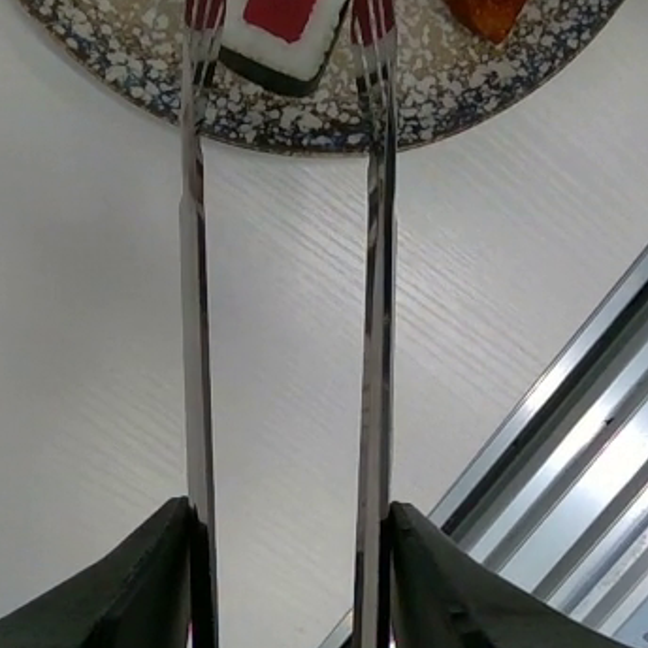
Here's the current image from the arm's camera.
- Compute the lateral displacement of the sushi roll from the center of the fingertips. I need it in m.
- left by 0.005 m
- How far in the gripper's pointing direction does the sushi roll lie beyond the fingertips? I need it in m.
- 0.179 m
